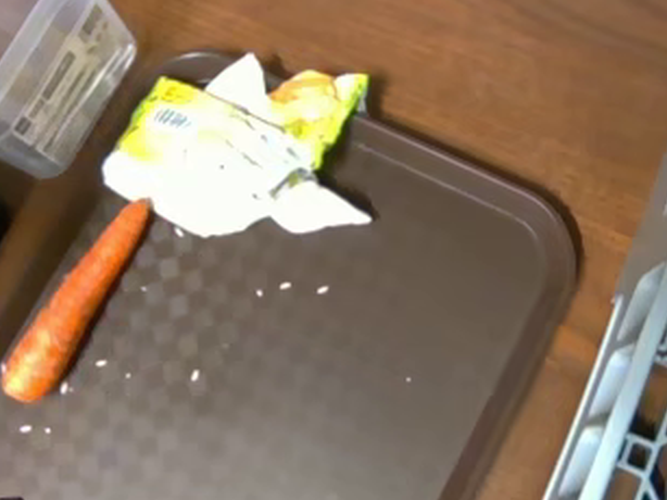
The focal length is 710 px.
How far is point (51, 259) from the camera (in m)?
0.437
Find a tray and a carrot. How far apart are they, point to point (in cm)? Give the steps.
Tray: pixel (244, 470), depth ≈ 40.1 cm
Carrot: pixel (42, 355), depth ≈ 40.0 cm
Offset in the image plane ≈ 13.2 cm
Depth offset = 40.1 - 40.0 = 0.1 cm
Total distance = sqrt(offset in the image plane^2 + depth offset^2) = sqrt(13.2^2 + 0.1^2) = 13.2 cm
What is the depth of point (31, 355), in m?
0.399
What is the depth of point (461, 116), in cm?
43.8
